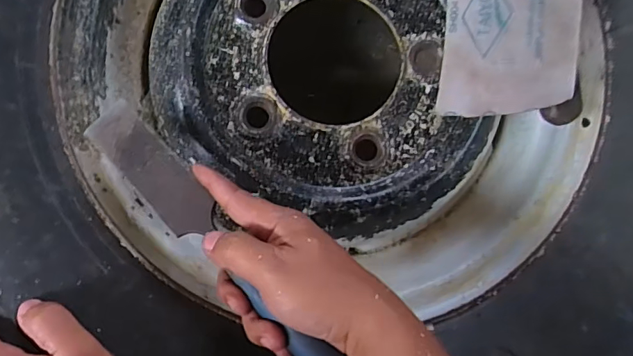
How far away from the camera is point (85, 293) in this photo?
327mm

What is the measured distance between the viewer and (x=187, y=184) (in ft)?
1.09

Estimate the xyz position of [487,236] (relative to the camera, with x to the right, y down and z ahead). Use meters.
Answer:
(0.142, 0.048, 0.416)

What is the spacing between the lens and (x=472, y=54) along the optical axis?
0.41m

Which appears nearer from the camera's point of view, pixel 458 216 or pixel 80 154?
pixel 80 154

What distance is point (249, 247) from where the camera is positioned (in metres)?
0.29

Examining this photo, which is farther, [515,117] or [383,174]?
[515,117]

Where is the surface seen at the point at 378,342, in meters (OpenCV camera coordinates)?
(0.034, 0.093, 0.278)

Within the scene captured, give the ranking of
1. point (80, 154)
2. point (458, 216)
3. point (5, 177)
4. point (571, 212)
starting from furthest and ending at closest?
point (458, 216) > point (571, 212) > point (80, 154) > point (5, 177)

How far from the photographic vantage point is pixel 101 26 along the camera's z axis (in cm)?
38.5

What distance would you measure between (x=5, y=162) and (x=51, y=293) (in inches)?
3.85

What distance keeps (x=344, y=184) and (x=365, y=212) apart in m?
0.03

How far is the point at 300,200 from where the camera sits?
383 mm

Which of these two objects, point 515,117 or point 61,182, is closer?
point 61,182

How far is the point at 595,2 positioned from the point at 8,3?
18.54 inches

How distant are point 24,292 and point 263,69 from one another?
0.802ft

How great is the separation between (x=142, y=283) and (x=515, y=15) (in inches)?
14.14

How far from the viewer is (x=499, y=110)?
0.38 meters

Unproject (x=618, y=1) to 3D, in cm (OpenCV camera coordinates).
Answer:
(25.2, -14.8, 41.6)

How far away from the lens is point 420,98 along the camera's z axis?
0.42 meters

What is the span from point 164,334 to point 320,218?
0.14 m

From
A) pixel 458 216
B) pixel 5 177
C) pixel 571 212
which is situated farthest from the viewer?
pixel 458 216

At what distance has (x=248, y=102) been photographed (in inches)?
15.81
